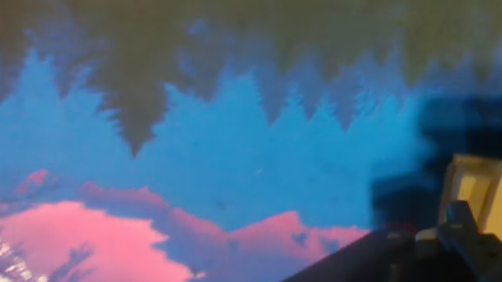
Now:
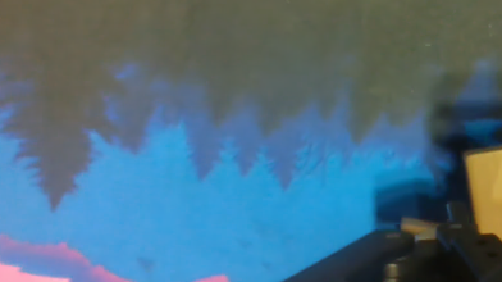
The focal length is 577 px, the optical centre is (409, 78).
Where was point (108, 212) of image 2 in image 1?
[185, 157]
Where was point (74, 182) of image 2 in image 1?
[153, 131]
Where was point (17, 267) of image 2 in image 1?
[103, 211]
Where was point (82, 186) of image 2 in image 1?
[160, 134]
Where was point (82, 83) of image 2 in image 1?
[157, 40]
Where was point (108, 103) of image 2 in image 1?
[181, 57]
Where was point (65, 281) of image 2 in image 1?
[148, 222]
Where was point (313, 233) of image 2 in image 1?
[372, 170]
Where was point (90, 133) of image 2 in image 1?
[165, 85]
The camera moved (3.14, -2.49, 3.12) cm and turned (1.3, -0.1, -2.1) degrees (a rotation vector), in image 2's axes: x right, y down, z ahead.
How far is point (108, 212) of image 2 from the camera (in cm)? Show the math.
Same point in image 1: (185, 157)
Lens distortion: small
Without the rotation = (185, 157) rotated by (-1.3, 0.1, 2.1) degrees = (182, 162)
Shift in x = 182 - 108 = 74 px
Pixels from centre = 182 - 409 = -227 px
Depth = (focal length · move right - pixels from centre · move ahead) / shift = (577 · 3.14 - (-227) · 3.12) / 74 = (1811.78 - (-708.24)) / 74 = 2520.02 / 74 = 34.1 cm
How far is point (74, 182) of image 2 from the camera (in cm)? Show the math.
Same point in image 1: (153, 131)
Lens distortion: small
Without the rotation = (153, 131) rotated by (-1.3, 0.1, 2.1) degrees = (152, 135)
Shift in x = 152 - 74 = 78 px
Pixels from centre = 152 - 409 = -257 px
Depth = (focal length · move right - pixels from centre · move ahead) / shift = (577 · 3.14 - (-257) · 3.12) / 78 = (1811.78 - (-801.84)) / 78 = 2613.62 / 78 = 33.5 cm
